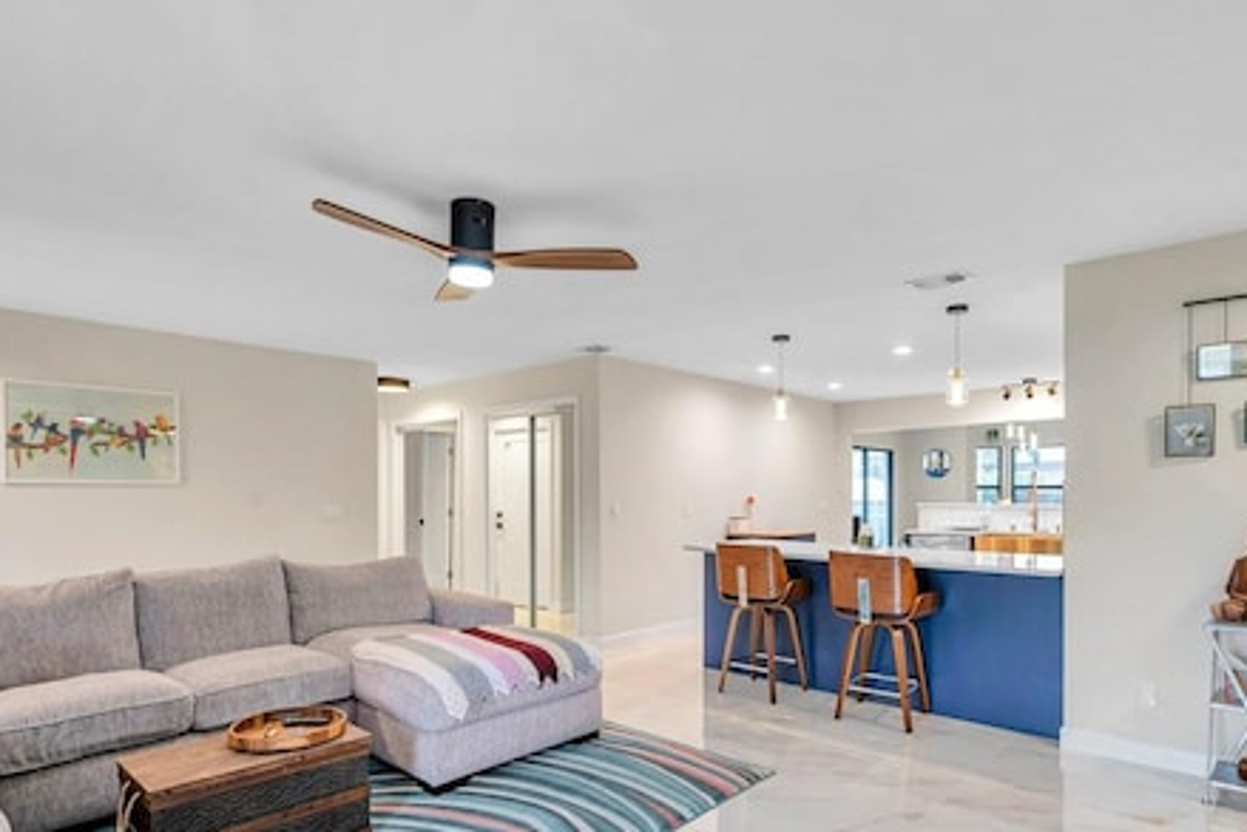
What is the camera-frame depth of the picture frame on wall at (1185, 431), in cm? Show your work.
Edges: (1189, 403), (1189, 458)
Physical size across the view ≈ 23.8 cm
Size in the image = 458 − 403 = 55 px
Focal length ≈ 750 px
Distance from the camera = focal length × physical size / size in the image = 750 × 23.8 / 55 = 324.5 cm
